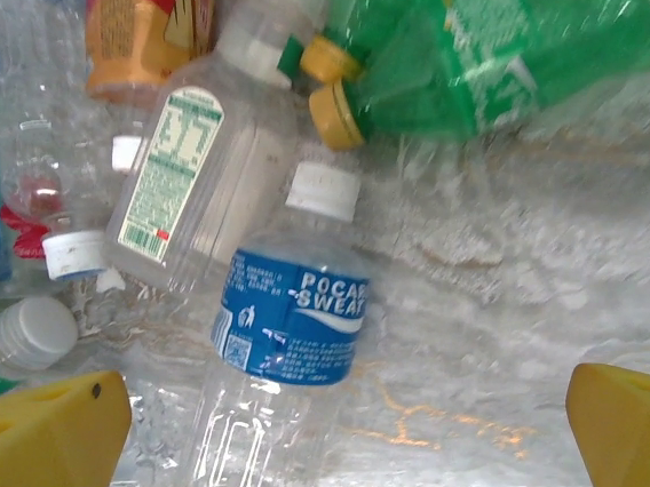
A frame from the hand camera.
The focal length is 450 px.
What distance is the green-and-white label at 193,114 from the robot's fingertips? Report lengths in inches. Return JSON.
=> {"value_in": 5.7}
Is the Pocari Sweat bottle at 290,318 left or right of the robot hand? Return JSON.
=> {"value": "left"}
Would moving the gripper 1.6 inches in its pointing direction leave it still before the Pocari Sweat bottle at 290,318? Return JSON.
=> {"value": true}
